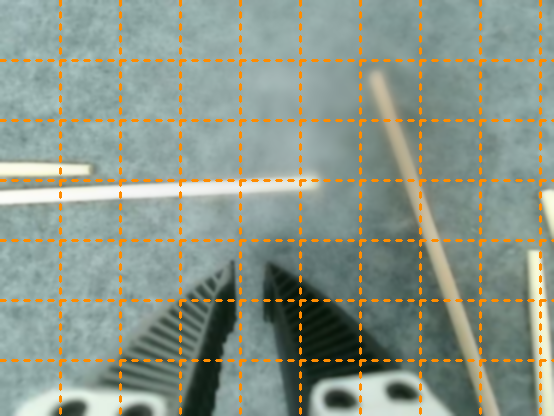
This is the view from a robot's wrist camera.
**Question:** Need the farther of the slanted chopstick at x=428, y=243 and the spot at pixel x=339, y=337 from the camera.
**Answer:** The slanted chopstick at x=428, y=243.

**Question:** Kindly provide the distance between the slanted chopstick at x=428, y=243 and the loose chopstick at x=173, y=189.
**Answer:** 12.0 cm.

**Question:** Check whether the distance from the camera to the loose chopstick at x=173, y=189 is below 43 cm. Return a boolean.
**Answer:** True

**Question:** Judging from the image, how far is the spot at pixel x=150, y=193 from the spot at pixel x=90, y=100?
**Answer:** 5.4 cm.

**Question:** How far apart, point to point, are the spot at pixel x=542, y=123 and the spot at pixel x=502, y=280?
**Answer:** 7.6 cm.

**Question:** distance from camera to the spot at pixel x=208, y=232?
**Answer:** 18.1 cm.

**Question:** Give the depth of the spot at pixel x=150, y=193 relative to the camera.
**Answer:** 18.0 cm.

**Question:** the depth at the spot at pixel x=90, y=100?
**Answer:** 18.6 cm.

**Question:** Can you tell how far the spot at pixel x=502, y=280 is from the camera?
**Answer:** 18.0 cm.

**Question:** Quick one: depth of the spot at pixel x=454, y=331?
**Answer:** 17.9 cm.

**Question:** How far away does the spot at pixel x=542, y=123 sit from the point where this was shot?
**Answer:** 18.5 cm.

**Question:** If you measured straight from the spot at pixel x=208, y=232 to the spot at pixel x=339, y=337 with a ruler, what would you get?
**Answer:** 10.0 cm.

